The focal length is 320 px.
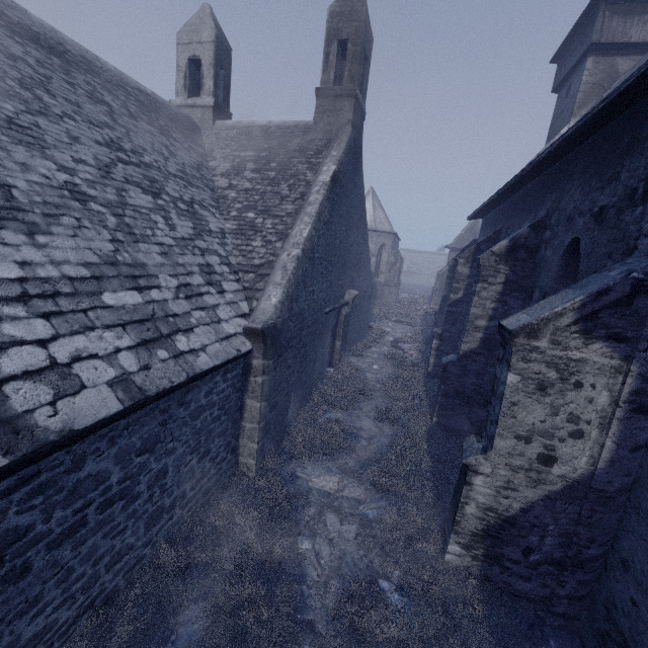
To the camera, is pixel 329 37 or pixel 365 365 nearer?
pixel 329 37

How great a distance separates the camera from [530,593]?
4500 mm

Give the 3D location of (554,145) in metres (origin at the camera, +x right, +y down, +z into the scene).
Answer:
(4.35, -3.38, 6.12)

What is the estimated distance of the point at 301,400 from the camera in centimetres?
902

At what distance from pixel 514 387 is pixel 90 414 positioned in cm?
472

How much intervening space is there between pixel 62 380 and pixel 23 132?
4117 mm

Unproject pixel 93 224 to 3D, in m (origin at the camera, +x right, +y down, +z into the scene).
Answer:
(-3.27, -1.41, 4.59)

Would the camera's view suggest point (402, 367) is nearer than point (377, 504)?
No

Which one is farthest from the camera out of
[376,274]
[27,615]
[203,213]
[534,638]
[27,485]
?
[376,274]

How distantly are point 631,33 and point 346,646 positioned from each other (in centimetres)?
2057

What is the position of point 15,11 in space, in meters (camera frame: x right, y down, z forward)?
(-6.59, -6.68, 6.93)

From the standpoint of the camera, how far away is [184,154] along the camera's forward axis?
9.20 m

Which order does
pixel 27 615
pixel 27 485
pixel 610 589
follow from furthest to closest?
1. pixel 610 589
2. pixel 27 615
3. pixel 27 485

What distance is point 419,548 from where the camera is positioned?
507cm

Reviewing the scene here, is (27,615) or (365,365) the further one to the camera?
(365,365)

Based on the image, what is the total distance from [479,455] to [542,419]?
91cm

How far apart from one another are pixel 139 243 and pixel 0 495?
12.2ft

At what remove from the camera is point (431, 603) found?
4.30 meters

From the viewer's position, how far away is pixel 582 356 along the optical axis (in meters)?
3.86

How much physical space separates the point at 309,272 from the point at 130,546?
5801mm

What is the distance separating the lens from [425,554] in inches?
193

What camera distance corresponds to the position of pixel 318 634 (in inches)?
157

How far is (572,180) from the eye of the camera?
20.2 feet
